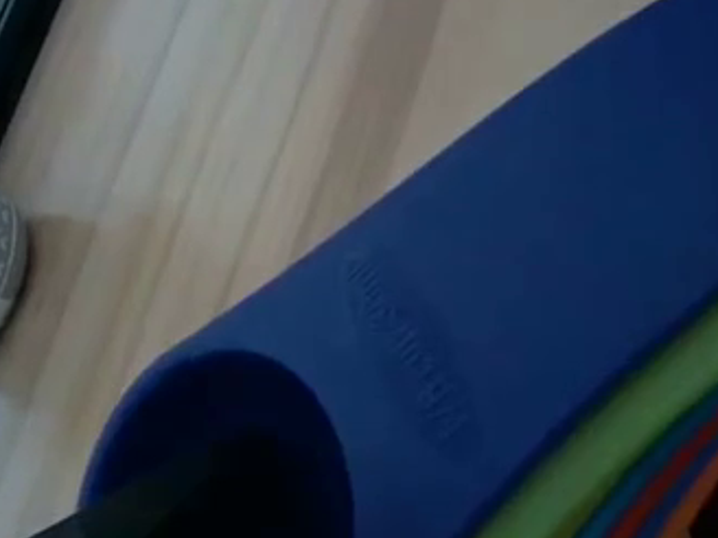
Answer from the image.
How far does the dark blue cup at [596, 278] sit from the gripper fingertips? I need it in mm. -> 49 mm
